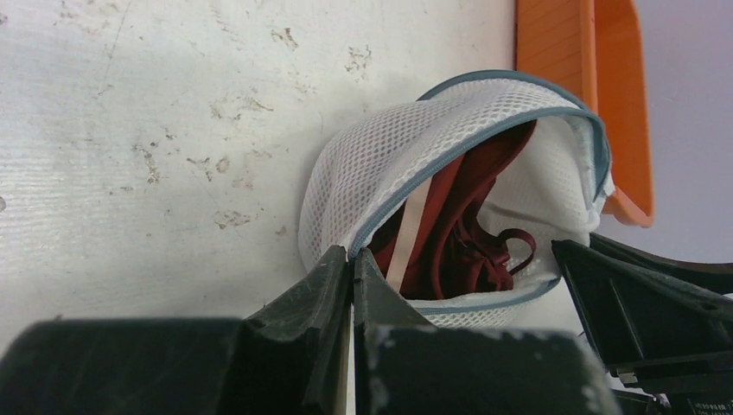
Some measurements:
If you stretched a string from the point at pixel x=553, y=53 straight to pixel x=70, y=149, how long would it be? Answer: Approx. 19 inches
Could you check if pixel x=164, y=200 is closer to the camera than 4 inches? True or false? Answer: False
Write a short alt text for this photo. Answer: Black gripper fingers hold a white mesh bag with dark red fabric inside, above a scuffed white surface.
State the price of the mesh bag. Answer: Can't tell from the photo.
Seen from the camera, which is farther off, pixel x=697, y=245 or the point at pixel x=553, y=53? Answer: Pixel x=697, y=245
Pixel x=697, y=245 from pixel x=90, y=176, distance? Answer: Approx. 31 inches
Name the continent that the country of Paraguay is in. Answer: South America.
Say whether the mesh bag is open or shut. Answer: Open.
